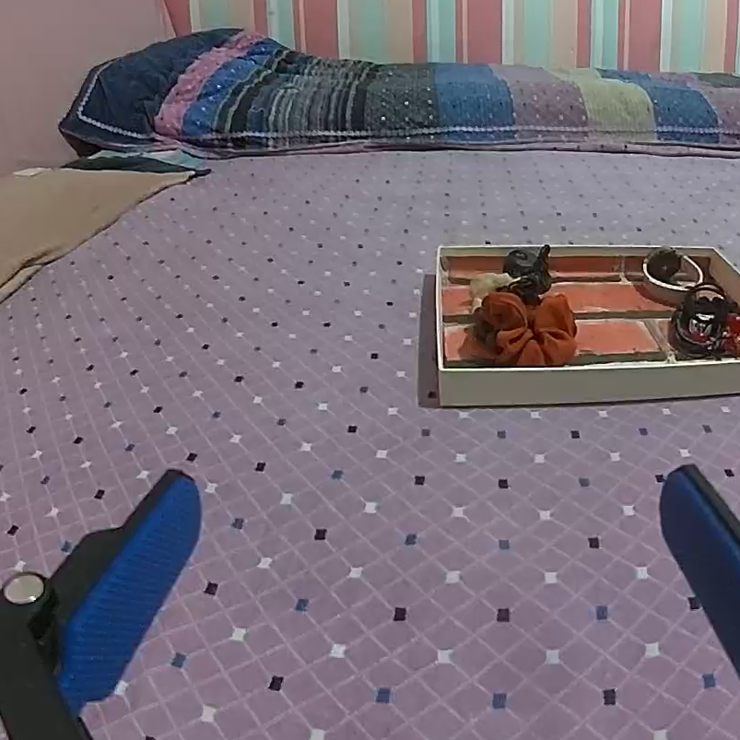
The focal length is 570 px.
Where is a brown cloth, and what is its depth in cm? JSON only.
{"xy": [510, 334], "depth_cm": 45.4}
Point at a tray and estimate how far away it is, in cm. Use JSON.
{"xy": [592, 287], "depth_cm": 59.9}
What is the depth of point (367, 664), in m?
0.24
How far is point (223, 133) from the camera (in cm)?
121.6
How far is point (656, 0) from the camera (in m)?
1.57
